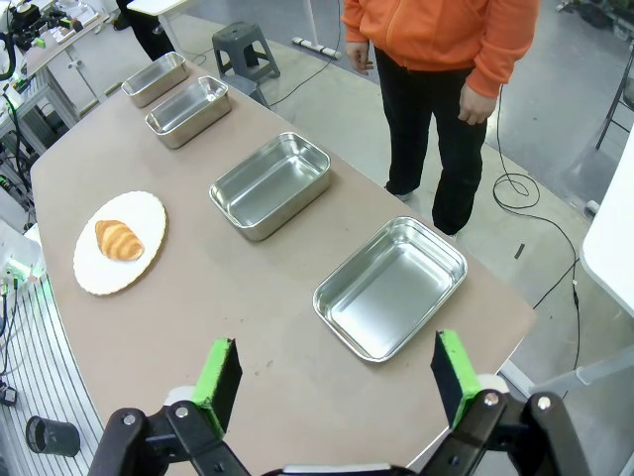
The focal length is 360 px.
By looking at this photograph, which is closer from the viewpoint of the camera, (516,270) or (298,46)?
(516,270)

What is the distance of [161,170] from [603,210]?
847 millimetres

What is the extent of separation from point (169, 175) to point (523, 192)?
1508 millimetres

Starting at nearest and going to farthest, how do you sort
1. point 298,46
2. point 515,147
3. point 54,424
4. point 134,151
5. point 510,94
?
1. point 54,424
2. point 134,151
3. point 515,147
4. point 510,94
5. point 298,46

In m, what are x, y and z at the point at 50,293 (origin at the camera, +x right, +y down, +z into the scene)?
(-0.726, 0.130, 0.776)

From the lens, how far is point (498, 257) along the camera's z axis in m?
1.359

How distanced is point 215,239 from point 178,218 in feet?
0.325

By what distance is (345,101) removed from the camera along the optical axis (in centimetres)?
204.5

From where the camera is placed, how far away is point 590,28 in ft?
7.083

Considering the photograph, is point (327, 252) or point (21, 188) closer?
point (327, 252)

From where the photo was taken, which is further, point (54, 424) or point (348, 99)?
point (348, 99)

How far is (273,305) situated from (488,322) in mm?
298

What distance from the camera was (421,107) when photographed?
1.074m

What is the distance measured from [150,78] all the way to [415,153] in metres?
0.979

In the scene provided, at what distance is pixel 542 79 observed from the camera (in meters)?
1.856

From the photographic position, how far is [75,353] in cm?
51.1

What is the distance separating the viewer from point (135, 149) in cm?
75.0

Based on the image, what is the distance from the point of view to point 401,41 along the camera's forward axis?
675 millimetres

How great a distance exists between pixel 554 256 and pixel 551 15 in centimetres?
264.2

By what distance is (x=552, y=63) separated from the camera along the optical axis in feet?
6.342

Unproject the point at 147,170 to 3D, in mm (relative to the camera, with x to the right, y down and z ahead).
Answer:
(-366, -161, 700)

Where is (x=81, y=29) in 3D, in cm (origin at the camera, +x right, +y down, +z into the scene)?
(-138.7, -126.8, 149.9)

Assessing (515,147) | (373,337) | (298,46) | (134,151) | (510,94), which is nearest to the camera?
(373,337)
